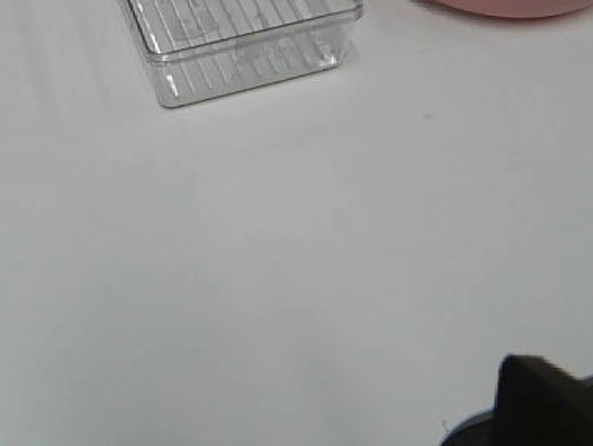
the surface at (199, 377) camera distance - 37 centimeters.
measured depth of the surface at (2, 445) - 34 centimeters.
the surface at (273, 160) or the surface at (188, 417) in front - The surface at (188, 417).
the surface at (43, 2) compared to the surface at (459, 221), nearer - The surface at (459, 221).
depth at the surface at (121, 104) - 46 centimeters.
